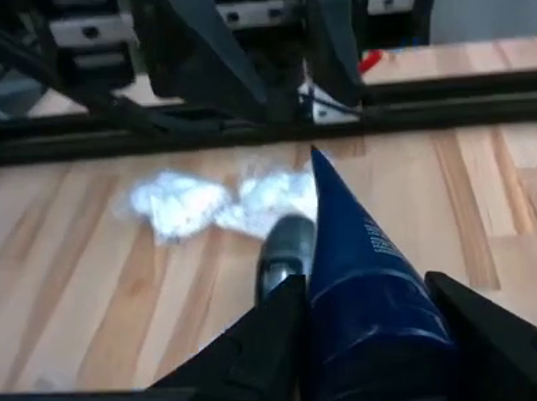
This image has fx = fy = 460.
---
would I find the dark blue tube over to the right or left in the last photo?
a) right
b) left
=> a
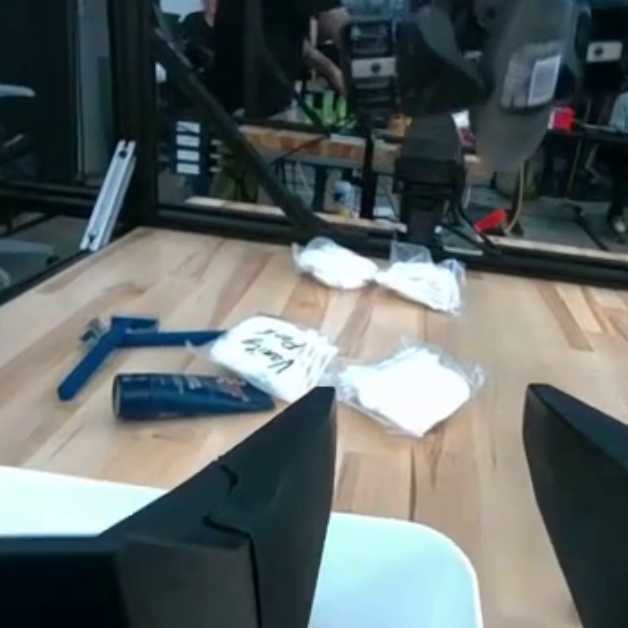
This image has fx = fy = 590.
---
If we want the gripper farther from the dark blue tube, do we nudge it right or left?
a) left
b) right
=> b
